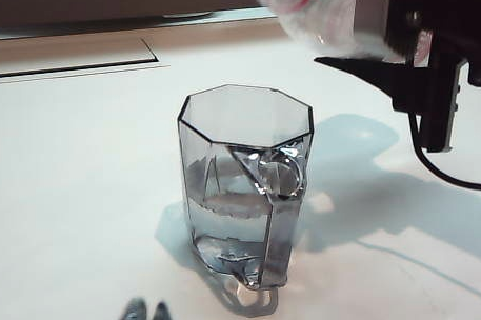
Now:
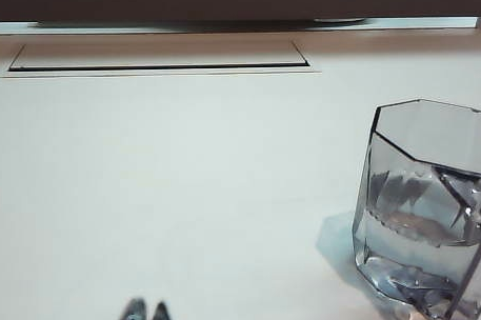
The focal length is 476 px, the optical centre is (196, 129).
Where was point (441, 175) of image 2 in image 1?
[234, 153]
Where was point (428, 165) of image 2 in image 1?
[223, 145]
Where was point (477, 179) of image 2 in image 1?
[264, 152]
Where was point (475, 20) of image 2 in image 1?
hidden
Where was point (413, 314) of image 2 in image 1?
[239, 284]
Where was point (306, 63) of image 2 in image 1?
[155, 59]
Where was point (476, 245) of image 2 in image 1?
[267, 213]
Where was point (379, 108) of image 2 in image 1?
[188, 97]
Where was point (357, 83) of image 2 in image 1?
[203, 74]
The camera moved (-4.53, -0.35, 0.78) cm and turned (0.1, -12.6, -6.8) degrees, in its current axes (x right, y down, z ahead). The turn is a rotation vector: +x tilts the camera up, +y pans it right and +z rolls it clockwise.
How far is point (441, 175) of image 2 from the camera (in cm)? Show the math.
In image 1: (234, 153)
Lens distortion: small
Without the rotation = (234, 153) rotated by (-0.1, 12.6, 6.8) degrees = (339, 166)
Disparity in x = 339 - 441 = -102 px
Pixels from centre = 339 - 196 = 143 px
Depth = (focal length * move right - pixels from centre * move ahead) / disparity = (476 * (-4.53) - 143 * 0.78) / (-102) = (-2156.28 - 111.54) / (-102) = -2267.82 / (-102) = 22.2 cm
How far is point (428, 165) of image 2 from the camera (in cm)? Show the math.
In image 1: (223, 145)
Lens distortion: small
Without the rotation = (223, 145) rotated by (-0.1, 12.6, 6.8) degrees = (329, 156)
Disparity in x = 329 - 428 = -99 px
Pixels from centre = 329 - 196 = 133 px
Depth = (focal length * move right - pixels from centre * move ahead) / disparity = (476 * (-4.53) - 133 * 0.78) / (-99) = (-2156.28 - 103.74) / (-99) = -2260.02 / (-99) = 22.8 cm
